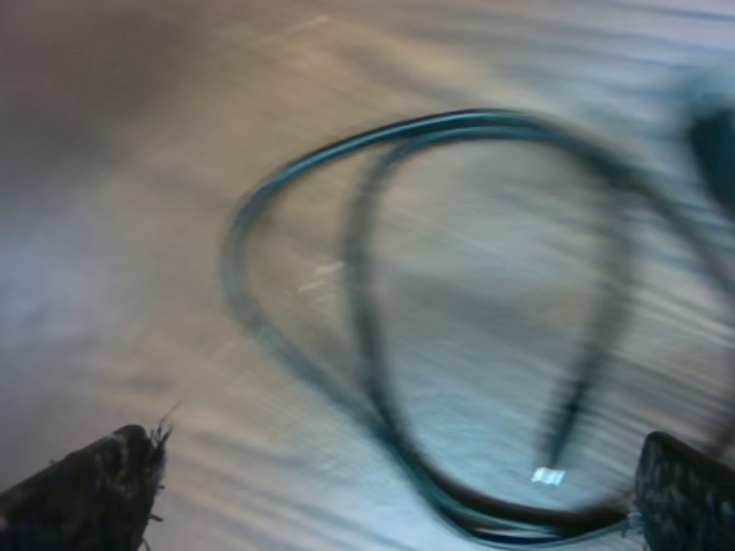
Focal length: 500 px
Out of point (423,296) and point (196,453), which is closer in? point (423,296)
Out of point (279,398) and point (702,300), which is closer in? point (702,300)
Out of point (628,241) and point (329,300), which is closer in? point (628,241)
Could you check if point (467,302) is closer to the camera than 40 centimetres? yes
